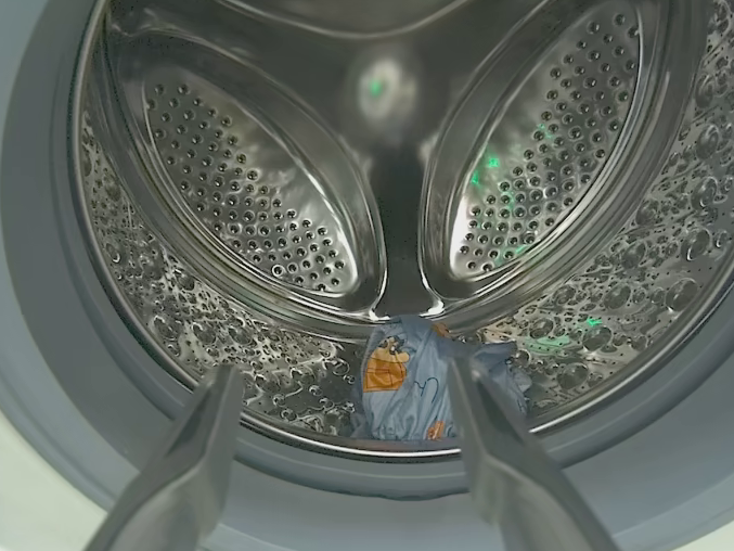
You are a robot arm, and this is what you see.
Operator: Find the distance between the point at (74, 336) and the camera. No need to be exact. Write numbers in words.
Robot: one hundred eighty-four millimetres
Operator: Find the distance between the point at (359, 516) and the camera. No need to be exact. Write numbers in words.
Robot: two hundred sixty-three millimetres
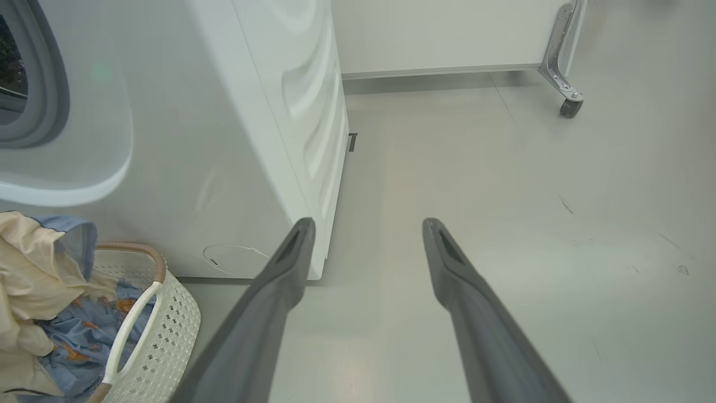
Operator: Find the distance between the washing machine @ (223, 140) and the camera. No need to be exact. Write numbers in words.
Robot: two hundred forty-three millimetres
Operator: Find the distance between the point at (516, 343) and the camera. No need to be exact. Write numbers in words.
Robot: sixty-three millimetres
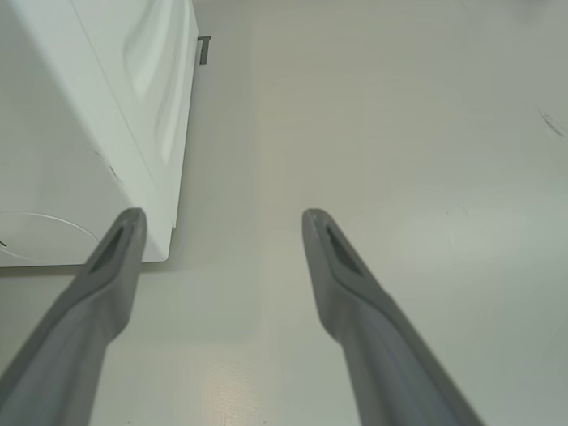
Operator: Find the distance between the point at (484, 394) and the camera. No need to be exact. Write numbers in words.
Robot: three hundred sixty-four millimetres
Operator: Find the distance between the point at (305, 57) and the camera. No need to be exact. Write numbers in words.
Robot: six hundred seventy millimetres
